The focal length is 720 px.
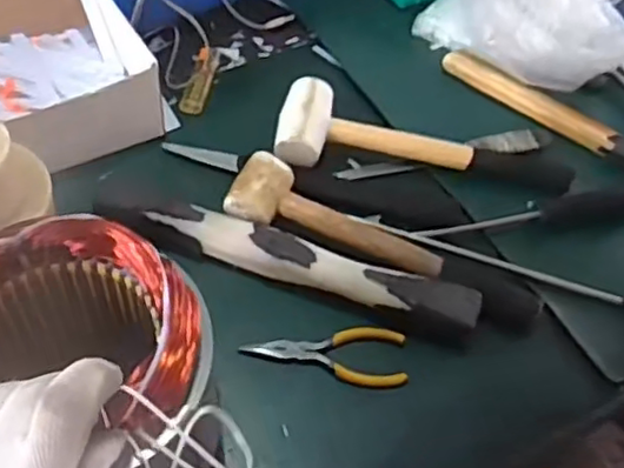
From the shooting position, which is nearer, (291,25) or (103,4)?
(103,4)

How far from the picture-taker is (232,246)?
578 mm

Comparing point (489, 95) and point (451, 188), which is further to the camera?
point (489, 95)

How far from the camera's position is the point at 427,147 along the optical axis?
2.207ft

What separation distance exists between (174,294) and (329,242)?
252 millimetres

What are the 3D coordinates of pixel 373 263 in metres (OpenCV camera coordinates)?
(0.049, 0.025, 0.590)

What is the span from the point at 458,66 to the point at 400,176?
15.7 cm

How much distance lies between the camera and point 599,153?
2.323ft

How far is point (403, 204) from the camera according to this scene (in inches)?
25.95

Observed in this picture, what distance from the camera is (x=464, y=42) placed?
0.78 metres

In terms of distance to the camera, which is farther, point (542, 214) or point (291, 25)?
point (291, 25)

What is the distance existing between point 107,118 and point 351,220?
0.23 meters

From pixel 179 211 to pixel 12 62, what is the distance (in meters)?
0.25

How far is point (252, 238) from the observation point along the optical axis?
578 mm

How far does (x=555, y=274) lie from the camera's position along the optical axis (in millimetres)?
631

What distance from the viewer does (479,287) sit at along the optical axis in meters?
0.59

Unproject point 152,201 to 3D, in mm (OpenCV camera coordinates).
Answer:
(-131, -27, 584)

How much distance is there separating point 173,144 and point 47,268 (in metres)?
0.30

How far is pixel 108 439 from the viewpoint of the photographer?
31.6 centimetres

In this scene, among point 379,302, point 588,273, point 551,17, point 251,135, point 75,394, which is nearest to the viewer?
point 75,394

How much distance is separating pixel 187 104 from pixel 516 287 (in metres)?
0.35

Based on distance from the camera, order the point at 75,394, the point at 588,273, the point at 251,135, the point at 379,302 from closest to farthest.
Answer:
the point at 75,394, the point at 379,302, the point at 588,273, the point at 251,135

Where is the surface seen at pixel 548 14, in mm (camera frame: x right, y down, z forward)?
(242, -227, 794)
